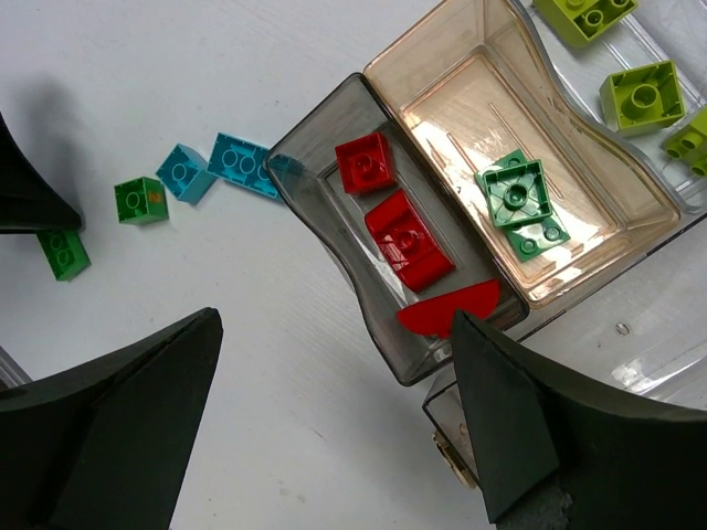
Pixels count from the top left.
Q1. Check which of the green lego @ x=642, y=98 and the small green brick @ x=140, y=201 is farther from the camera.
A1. the small green brick

